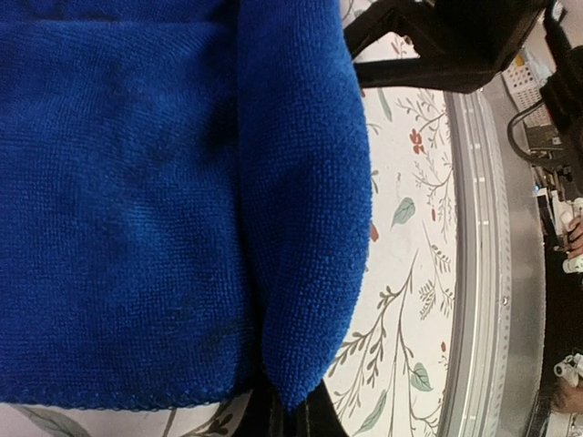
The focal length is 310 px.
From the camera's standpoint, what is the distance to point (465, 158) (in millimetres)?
251

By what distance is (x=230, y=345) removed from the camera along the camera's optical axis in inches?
3.03

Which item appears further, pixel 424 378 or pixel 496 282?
pixel 496 282

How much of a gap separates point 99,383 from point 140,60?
8.6 cm

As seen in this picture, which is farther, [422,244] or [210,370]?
[422,244]

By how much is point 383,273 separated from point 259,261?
0.08 metres

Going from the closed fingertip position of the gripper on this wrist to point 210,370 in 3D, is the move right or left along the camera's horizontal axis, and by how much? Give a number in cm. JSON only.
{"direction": "left", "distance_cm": 2.1}

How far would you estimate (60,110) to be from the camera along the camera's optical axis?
0.194ft

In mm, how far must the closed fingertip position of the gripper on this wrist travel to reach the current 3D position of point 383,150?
121

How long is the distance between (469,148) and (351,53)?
0.20 metres

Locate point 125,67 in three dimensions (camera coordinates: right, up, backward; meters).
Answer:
(-0.045, 0.040, -0.071)

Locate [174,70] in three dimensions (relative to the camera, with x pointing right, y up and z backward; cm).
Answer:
(-3.4, 4.3, -8.2)

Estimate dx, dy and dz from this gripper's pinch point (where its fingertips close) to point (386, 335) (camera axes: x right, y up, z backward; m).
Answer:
(0.047, -0.007, -0.045)

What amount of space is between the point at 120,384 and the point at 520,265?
1.521 ft

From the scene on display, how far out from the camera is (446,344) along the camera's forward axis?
0.18 meters

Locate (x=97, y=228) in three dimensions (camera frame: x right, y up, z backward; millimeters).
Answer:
(-45, -3, -63)

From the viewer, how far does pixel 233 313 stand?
79mm

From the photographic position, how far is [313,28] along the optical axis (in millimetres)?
80

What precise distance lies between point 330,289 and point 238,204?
0.04m

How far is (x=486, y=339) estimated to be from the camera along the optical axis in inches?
8.93

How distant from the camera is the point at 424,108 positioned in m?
0.21

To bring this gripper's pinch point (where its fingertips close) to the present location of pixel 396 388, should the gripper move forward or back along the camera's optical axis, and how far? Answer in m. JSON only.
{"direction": "forward", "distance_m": 0.045}

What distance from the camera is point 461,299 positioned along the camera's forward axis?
20.0 cm

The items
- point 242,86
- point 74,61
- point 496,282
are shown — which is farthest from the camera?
point 496,282

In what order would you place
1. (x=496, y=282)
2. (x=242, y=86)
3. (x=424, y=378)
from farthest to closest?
(x=496, y=282) → (x=424, y=378) → (x=242, y=86)

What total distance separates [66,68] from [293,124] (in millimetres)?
63
